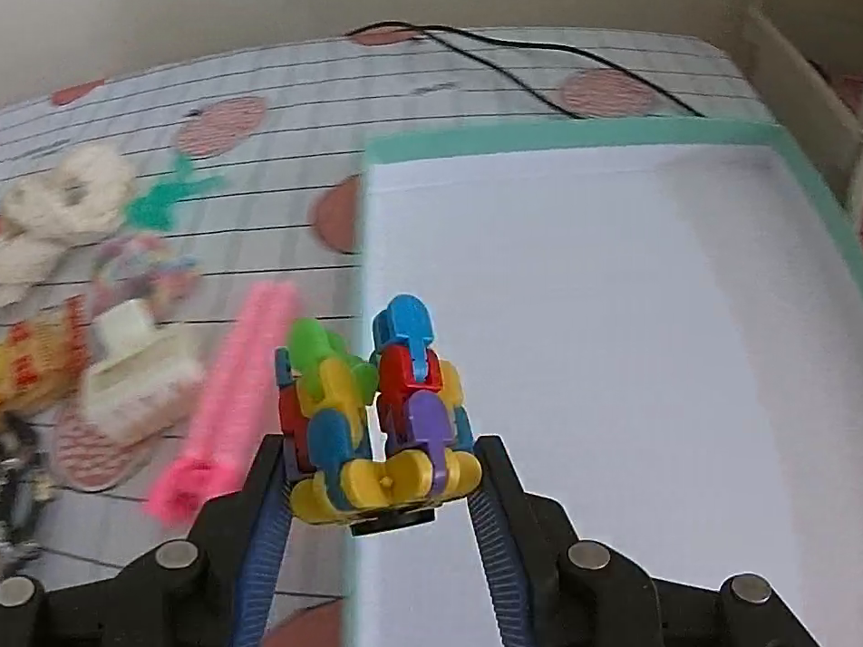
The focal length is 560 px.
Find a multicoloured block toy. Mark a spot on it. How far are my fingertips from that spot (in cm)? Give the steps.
Where the fingertips would meet: pixel (380, 457), depth ≈ 12.9 cm
Multicoloured block toy: pixel (428, 468), depth ≈ 9.3 cm
Ahead = object depth - fingertip depth = 9.3 - 12.9 = -3.6 cm
Right of the fingertips ≈ 0.8 cm
Down from the fingertips ≈ -0.8 cm
Straight-line distance = sqrt(ahead^2 + right^2 + down^2) = sqrt((-3.6)^2 + 0.8^2 + (-0.8)^2) = 3.8 cm
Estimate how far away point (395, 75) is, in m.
0.36
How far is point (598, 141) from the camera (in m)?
0.26
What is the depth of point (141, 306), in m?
0.22
